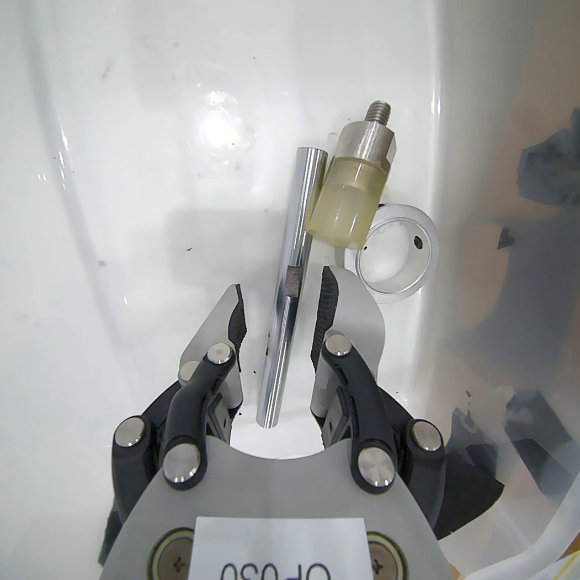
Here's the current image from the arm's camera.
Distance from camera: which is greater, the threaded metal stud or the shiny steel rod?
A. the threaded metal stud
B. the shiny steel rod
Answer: B
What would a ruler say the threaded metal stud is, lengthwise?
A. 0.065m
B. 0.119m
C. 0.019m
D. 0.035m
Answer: A
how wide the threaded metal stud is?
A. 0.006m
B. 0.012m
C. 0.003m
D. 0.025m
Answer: D
